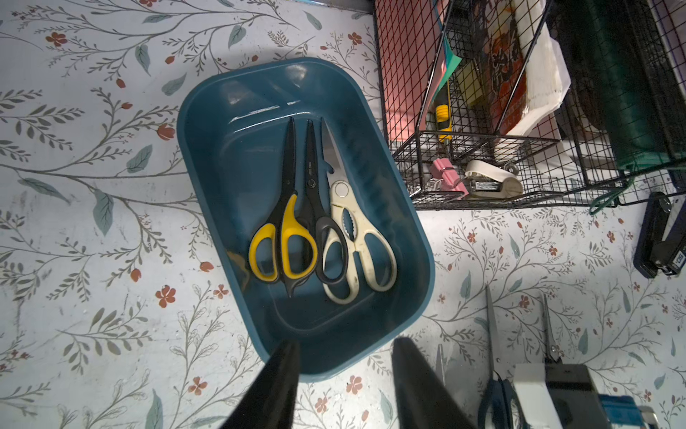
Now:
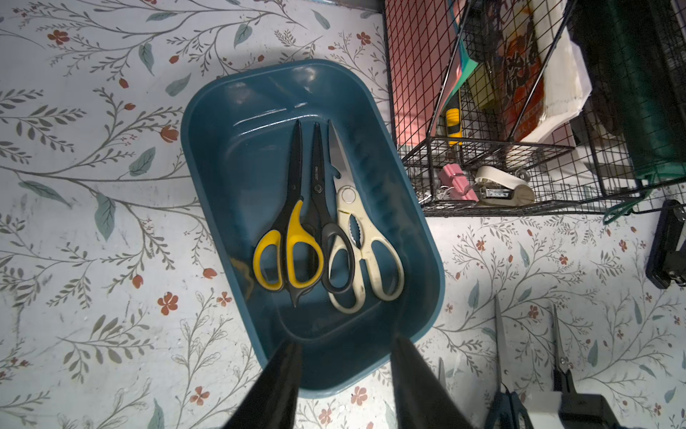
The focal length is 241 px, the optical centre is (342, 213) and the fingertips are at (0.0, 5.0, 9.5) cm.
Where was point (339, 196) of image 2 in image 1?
[332, 190]
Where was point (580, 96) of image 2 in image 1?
[560, 89]
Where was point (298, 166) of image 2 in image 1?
[292, 162]
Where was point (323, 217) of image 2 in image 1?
[316, 211]
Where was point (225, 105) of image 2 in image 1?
[220, 103]
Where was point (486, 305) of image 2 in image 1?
[477, 296]
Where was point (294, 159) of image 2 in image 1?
[288, 155]
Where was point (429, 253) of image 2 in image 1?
[420, 245]
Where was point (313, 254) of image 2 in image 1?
[307, 246]
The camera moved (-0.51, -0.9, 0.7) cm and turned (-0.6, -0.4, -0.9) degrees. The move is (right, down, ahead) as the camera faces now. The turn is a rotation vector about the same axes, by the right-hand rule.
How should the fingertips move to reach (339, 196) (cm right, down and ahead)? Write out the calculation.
In image 1: (332, 190)
Lens distortion: small
Without the rotation = (332, 190) rotated by (0.6, 0.4, 0.9) degrees = (334, 187)
Parallax in y = 187 - 196 = -9 px, too small to triangulate
Estimated depth ~ 25.7 cm
Right of the camera = (x - centre x) * depth / focal length = (339 - 342) * 25.7 / 241 = -0.3 cm
Down from the camera = (y - centre y) * depth / focal length = (196 - 213) * 25.7 / 241 = -1.8 cm
From the fingertips = (right, down, depth) - fingertips = (-0.3, -1.8, 25.7) - (0.0, 5.0, 9.5) = (-0.3, -6.8, 16.2) cm
Between the fingers? no
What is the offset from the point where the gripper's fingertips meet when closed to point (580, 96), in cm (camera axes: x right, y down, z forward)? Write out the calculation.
In image 1: (560, 89)
Lens distortion: small
Without the rotation = (560, 89) rotated by (0.6, 0.4, 0.9) degrees = (566, 88)
Parallax in x = 566 - 580 = -14 px
Pixels from centre = 566 - 342 = 224 px
Depth = (focal length * move right - pixels from centre * move ahead) / parallax = (241 * (-0.51) - 224 * 0.7) / (-14) = (-122.91 - 156.8) / (-14) = -279.71 / (-14) = 20.0 cm
Right of the camera ~ 19.9 cm
Down from the camera ~ -9.1 cm
From the fingertips = (right, down, depth) - fingertips = (19.9, -9.1, 20.0) - (0.0, 5.0, 9.5) = (19.9, -14.1, 10.5) cm
Between the fingers? no
